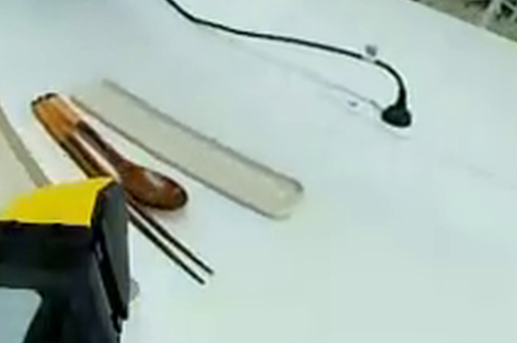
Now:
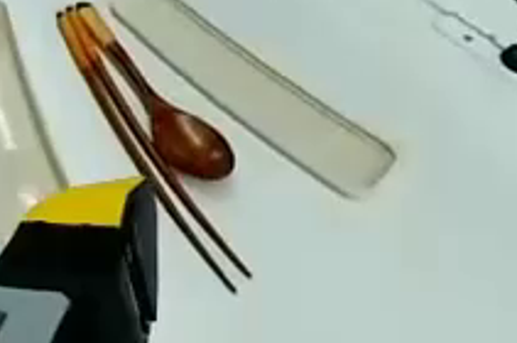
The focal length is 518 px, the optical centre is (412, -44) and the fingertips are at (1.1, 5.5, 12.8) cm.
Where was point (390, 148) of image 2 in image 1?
[298, 183]
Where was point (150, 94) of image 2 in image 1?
[116, 157]
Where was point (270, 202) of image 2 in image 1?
[217, 224]
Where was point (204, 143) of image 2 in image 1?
[163, 186]
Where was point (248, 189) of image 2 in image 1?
[199, 216]
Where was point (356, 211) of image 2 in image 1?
[280, 227]
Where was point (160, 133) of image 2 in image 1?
[129, 181]
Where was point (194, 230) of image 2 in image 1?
[163, 242]
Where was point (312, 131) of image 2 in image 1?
[238, 174]
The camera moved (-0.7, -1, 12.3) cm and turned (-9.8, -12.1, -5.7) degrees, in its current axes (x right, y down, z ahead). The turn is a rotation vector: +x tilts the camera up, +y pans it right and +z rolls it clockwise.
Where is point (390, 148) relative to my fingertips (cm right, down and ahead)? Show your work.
Same point in image 1: (298, 183)
Lens distortion: too large to triangulate
Depth ≈ 32.5 cm
Right of the camera ≈ -1.4 cm
Down from the camera ≈ 12.7 cm
Offset = (right, down, depth) - fingertips = (-1.4, 12.7, 32.5) - (1.1, 5.5, 12.8) = (-2.5, 7.2, 19.7) cm
Between the fingers? no
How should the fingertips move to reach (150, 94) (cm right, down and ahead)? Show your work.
Same point in image 1: (116, 157)
Lens distortion: too large to triangulate
Depth ≈ 28.1 cm
Right of the camera ≈ -16.1 cm
Down from the camera ≈ 8.5 cm
Offset = (right, down, depth) - fingertips = (-16.1, 8.5, 28.1) - (1.1, 5.5, 12.8) = (-17.2, 3.0, 15.3) cm
Between the fingers? no
